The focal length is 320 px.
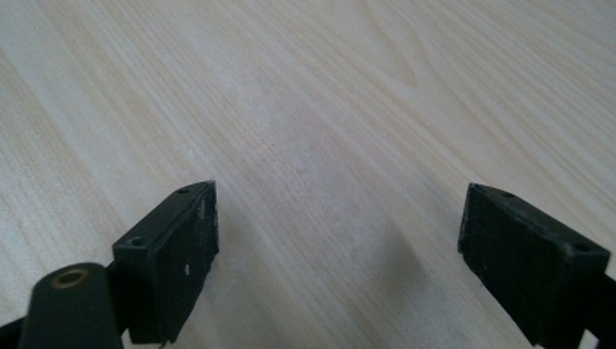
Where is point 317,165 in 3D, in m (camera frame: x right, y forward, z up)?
(0.004, 0.122, 0.003)

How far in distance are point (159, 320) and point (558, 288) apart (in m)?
0.079

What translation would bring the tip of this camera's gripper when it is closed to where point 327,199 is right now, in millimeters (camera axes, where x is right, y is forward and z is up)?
(-1, 5, -3)

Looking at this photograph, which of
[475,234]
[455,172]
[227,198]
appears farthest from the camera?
[455,172]

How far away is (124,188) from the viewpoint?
0.106 metres

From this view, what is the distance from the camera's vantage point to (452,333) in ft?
0.351

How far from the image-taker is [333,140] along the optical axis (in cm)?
12.7

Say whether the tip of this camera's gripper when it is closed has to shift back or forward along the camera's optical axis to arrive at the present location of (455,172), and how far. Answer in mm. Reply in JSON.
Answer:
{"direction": "forward", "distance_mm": 19}

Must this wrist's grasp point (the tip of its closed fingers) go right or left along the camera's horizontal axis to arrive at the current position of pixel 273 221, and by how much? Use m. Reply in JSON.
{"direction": "left", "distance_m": 0.021}

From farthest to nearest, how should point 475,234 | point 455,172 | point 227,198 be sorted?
point 455,172 → point 227,198 → point 475,234

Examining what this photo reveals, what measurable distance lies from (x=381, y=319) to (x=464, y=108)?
10.0 centimetres

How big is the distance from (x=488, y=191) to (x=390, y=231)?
1.56 inches

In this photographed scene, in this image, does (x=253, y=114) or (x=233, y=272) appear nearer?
(x=233, y=272)

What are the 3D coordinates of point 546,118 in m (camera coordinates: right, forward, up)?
(0.116, 0.152, 0.027)

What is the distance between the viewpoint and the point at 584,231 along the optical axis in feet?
0.431

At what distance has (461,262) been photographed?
11.7 centimetres

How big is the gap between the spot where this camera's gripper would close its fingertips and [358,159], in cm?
2.1

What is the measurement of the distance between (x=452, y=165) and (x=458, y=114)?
2.7 centimetres

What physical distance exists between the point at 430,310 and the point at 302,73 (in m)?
0.105

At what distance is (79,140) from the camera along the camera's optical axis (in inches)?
4.29

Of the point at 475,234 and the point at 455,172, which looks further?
the point at 455,172

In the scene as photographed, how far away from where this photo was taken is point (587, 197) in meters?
0.138

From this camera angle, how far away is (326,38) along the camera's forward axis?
0.479 feet

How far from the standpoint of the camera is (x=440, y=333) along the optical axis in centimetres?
10.6

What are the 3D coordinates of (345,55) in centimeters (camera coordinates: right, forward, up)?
(1.7, 14.4, 5.4)

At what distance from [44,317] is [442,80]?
0.522 feet

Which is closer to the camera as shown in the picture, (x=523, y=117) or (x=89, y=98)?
(x=89, y=98)
